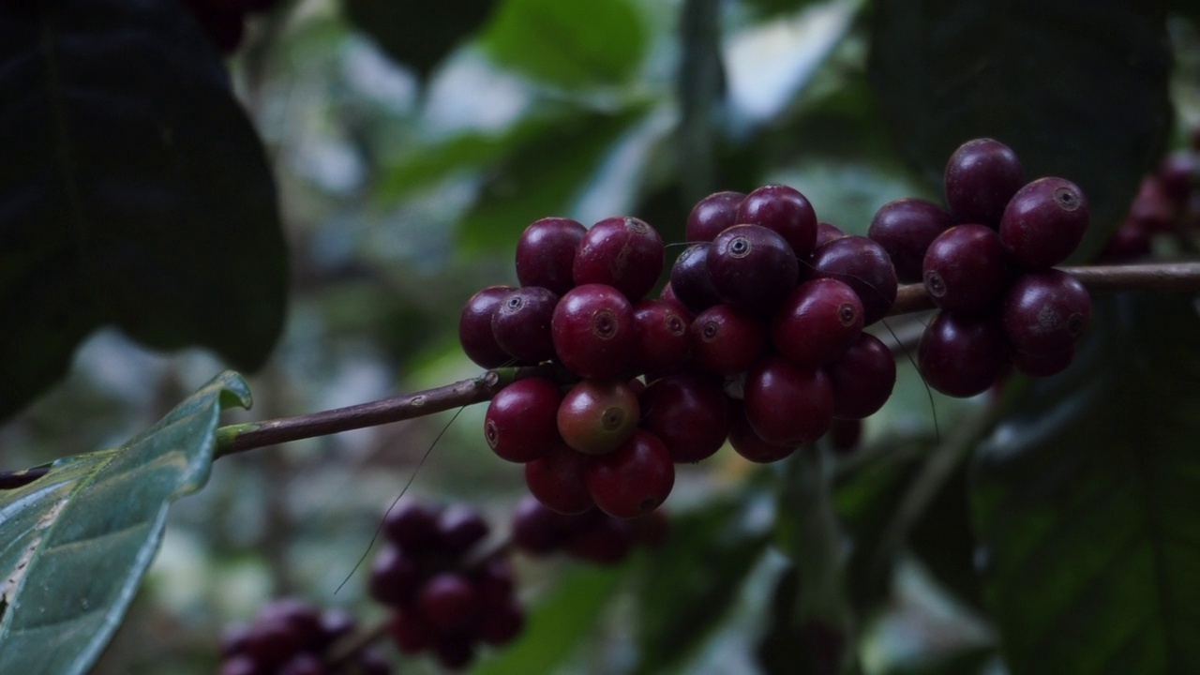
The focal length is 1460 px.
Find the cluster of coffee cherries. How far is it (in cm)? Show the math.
Position in the image: (993, 270)
Edge pixels: (982, 138), (999, 376)
Size in the image = sqrt((999 - 982)^2 + (376 - 138)^2) = 239 px
True size ≈ 3.5 cm
Depth = focal length * true size / size in the image = 1460 * 3.5 / 239 = 21.4 cm
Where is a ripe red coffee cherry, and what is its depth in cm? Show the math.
Position in the image: (594, 330)
Edge pixels: (586, 283), (603, 376)
Size in the image = sqrt((603 - 586)^2 + (376 - 283)^2) = 95 px
True size ≈ 1.3 cm
Depth = focal length * true size / size in the image = 1460 * 1.3 / 95 = 20.0 cm
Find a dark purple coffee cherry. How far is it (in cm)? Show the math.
Position in the image: (1044, 222)
Edge pixels: (1012, 262), (1074, 184)
Size in the image = sqrt((1074 - 1012)^2 + (262 - 184)^2) = 100 px
True size ≈ 1.4 cm
Depth = focal length * true size / size in the image = 1460 * 1.4 / 100 = 20.4 cm
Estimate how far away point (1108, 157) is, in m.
0.272
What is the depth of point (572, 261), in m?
0.221
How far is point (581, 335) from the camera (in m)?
0.203
